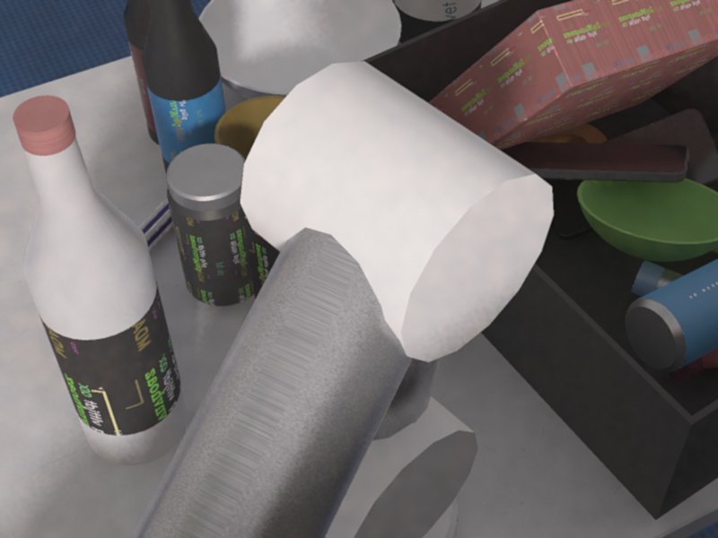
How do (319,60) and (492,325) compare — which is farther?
(319,60)

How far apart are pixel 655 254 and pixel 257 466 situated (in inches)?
15.59

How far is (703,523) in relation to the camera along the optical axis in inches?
30.84

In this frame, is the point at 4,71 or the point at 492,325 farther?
the point at 4,71

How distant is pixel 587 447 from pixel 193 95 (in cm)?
40.5

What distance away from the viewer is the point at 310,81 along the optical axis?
556 millimetres

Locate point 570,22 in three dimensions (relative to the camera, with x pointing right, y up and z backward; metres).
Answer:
(0.147, 0.172, -0.782)

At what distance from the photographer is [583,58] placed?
2.552 ft

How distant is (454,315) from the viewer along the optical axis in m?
0.550

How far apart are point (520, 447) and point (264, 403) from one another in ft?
1.132

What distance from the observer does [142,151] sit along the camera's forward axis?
3.340ft

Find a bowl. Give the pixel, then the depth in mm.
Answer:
(294, 39), 1111 mm

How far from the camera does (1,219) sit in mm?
967

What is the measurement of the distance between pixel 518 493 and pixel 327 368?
1.046 ft

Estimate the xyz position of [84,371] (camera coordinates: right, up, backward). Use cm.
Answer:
(-17.6, -6.6, -71.9)

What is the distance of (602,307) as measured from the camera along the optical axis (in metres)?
0.884

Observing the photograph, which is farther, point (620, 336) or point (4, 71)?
point (4, 71)

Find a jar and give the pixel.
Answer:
[210,223]

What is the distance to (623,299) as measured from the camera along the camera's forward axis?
88.9cm
